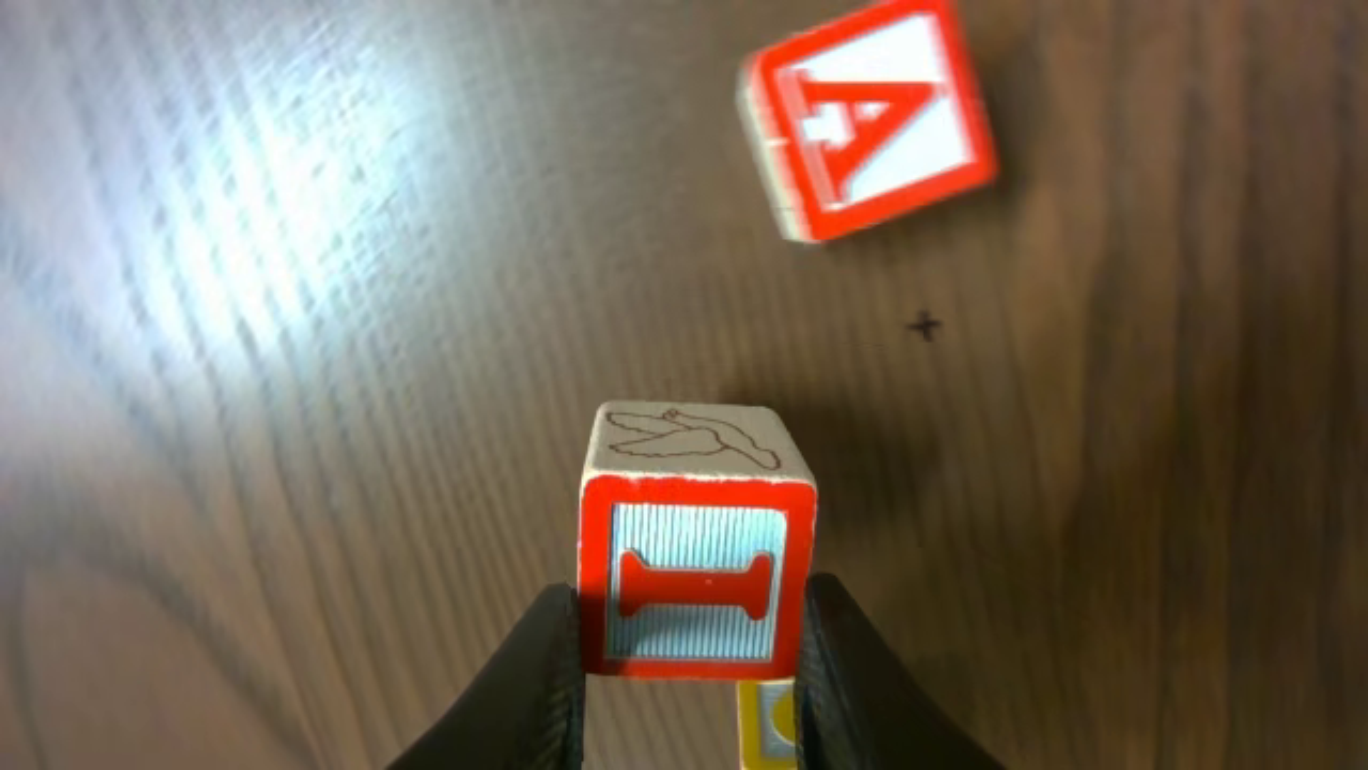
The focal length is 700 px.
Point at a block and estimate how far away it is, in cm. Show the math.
Position in the image: (695, 488)
Endpoints: (581, 537), (811, 545)
Size in the image = √((811 - 581)² + (545 - 537)²) = 230 px
True size ≈ 2.9 cm
Depth = focal length × true size / size in the image = 700 × 2.9 / 230 = 8.8 cm
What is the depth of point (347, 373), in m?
0.15
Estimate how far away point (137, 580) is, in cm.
16.2
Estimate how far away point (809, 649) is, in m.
0.07
